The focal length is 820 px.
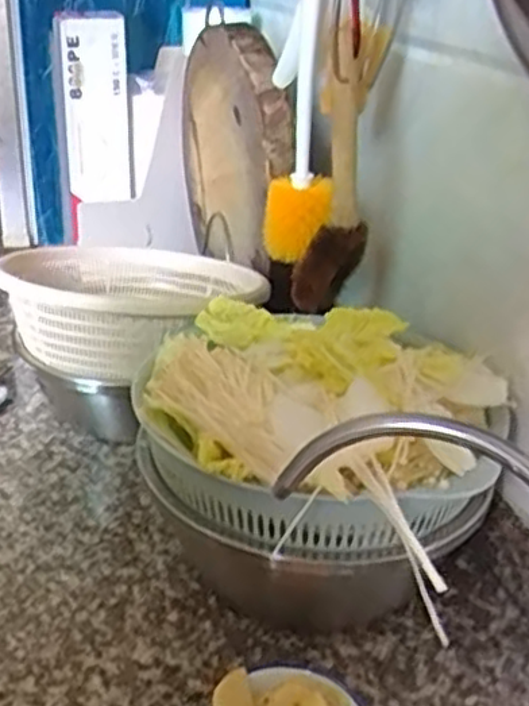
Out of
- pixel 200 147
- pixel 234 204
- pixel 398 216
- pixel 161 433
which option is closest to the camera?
pixel 161 433

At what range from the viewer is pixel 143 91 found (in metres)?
1.051

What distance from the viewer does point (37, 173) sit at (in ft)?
3.707

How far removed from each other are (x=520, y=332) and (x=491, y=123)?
15.6 cm

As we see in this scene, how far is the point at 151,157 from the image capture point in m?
1.093

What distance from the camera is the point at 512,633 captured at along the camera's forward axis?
0.608 metres

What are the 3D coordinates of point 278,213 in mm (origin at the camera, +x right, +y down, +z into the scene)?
(12, -122, 716)

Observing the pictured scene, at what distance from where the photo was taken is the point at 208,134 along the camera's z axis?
3.128 feet

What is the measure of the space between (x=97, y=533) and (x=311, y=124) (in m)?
0.380

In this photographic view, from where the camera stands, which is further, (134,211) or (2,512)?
(134,211)

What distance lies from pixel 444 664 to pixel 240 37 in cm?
58.3

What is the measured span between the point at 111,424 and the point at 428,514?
344mm

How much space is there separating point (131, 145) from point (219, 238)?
0.200 metres

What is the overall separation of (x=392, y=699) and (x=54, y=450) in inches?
14.56

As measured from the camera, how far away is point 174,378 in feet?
1.826

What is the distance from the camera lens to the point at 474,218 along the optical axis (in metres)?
0.670

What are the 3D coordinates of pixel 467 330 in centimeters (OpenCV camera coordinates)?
(16.6, -2.0, 69.3)

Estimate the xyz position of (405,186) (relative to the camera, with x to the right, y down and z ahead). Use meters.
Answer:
(0.129, -0.153, 0.757)

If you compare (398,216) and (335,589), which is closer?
(335,589)

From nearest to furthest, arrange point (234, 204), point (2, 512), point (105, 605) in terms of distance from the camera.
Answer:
1. point (105, 605)
2. point (2, 512)
3. point (234, 204)

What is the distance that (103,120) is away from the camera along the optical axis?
103.4 cm

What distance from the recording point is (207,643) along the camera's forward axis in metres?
0.575

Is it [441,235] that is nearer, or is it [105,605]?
[105,605]
